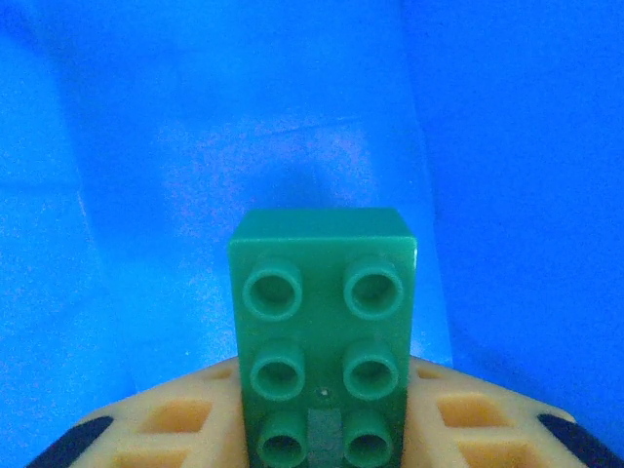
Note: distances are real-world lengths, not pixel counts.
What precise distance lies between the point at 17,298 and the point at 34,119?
58 mm

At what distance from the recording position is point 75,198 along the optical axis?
0.133m

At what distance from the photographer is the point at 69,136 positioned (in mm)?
133

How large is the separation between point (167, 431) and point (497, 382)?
0.336ft

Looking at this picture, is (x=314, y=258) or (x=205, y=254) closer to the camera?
(x=314, y=258)

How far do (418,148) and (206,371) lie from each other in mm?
107

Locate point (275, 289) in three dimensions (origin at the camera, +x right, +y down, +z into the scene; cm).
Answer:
(-0.7, 1.0, 6.8)

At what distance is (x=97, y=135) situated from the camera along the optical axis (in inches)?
5.27

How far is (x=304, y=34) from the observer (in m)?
0.135

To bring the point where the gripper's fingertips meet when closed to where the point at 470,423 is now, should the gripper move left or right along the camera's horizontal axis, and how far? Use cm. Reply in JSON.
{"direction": "right", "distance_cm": 2.8}

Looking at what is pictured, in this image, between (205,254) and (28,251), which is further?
(205,254)

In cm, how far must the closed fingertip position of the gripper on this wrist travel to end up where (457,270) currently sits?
6.9

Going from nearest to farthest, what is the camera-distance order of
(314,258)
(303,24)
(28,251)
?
(314,258), (28,251), (303,24)

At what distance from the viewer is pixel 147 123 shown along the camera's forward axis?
0.135 m

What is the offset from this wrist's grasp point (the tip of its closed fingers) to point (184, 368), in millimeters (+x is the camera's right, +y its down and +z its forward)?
(-52, 17, 55)

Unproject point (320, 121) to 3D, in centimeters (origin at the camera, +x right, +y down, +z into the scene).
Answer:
(0.1, -4.1, 14.0)

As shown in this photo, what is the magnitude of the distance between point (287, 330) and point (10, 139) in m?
0.098

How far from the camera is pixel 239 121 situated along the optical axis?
5.42 inches

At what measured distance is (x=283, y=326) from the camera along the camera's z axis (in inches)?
2.79

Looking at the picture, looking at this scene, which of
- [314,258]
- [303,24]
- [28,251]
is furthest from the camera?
[303,24]

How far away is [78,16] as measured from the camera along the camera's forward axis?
5.05 inches

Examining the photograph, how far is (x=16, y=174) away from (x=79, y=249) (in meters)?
0.032

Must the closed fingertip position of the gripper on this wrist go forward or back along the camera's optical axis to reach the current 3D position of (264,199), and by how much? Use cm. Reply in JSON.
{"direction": "forward", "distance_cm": 4.9}

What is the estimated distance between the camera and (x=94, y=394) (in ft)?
0.398

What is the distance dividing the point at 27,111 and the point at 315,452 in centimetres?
12.6

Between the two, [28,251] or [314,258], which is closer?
[314,258]

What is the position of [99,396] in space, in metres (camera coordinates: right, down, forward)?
(-0.071, 0.053, 0.124)
